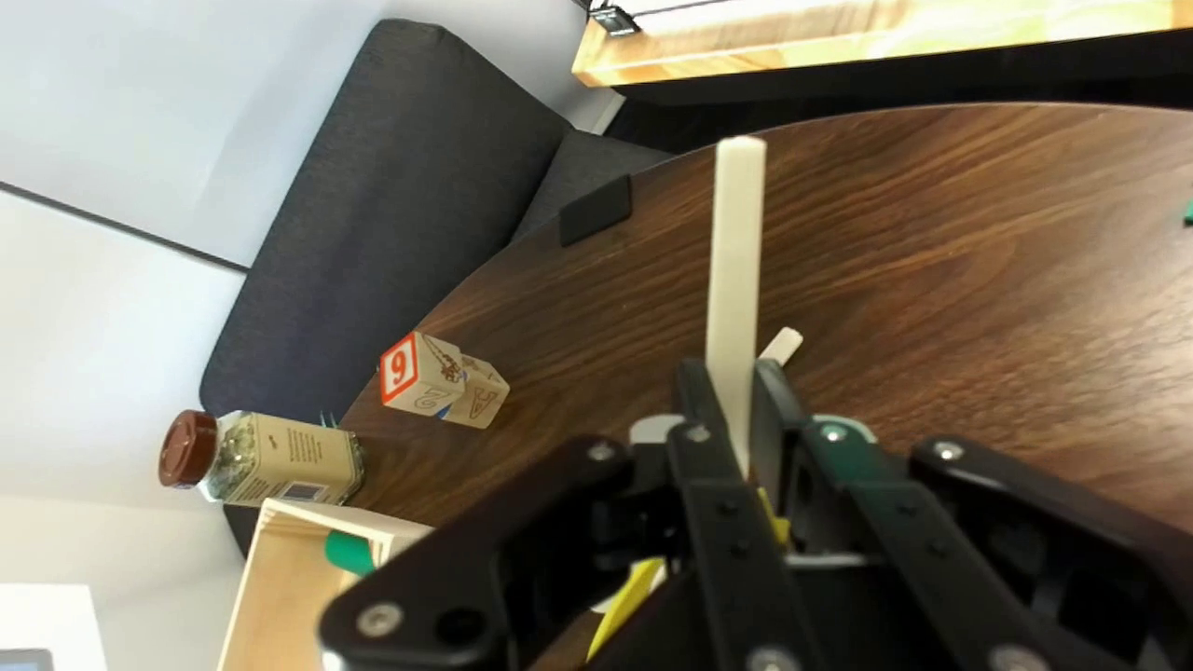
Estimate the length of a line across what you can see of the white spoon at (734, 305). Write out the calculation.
True size ~ 1.2 cm
Opposite edges: (708, 304), (758, 307)
Apparent size = sqrt((758 - 708)**2 + (307 - 304)**2) = 50 px
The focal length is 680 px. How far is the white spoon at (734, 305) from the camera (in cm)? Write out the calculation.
Depth = focal length * true size / apparent size = 680 * 1.2 / 50 = 16.3 cm
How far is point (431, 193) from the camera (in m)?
1.378
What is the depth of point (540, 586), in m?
0.104
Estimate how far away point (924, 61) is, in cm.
50.2
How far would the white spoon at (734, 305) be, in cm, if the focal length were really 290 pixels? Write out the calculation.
Depth = focal length * true size / apparent size = 290 * 1.2 / 50 = 7.0 cm
